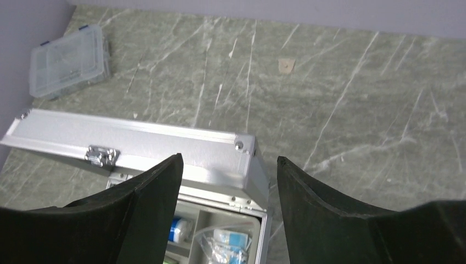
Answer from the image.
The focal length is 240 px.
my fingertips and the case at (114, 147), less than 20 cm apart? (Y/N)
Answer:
Y
